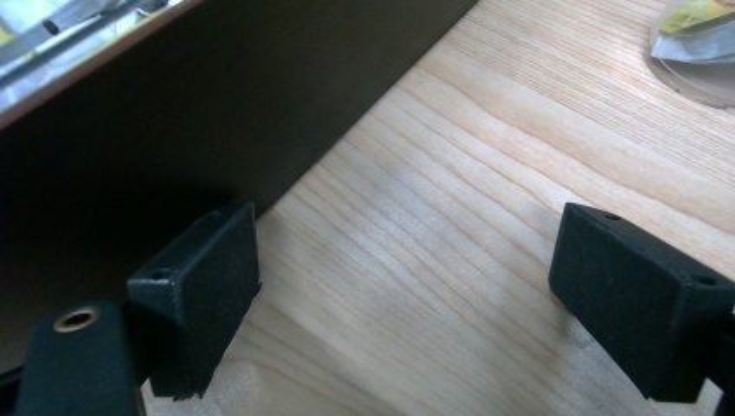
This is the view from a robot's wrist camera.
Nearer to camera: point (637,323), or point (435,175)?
point (637,323)
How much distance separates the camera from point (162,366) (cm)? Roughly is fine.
6
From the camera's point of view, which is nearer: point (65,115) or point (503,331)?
point (65,115)
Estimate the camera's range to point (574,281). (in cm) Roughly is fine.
8
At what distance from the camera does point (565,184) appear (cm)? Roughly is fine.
11
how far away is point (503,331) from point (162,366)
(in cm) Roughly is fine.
8
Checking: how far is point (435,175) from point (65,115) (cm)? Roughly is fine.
9
